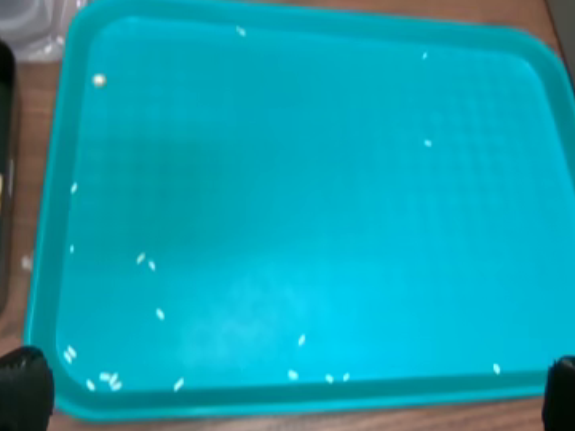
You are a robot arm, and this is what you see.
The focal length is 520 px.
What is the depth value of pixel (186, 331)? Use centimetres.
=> 32.4 centimetres
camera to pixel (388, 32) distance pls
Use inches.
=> 17.2 inches
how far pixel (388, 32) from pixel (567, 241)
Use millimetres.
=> 224 millimetres
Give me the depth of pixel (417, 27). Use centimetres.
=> 43.8 centimetres
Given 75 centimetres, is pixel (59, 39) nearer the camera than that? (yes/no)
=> Yes
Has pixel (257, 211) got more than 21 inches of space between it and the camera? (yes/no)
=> No
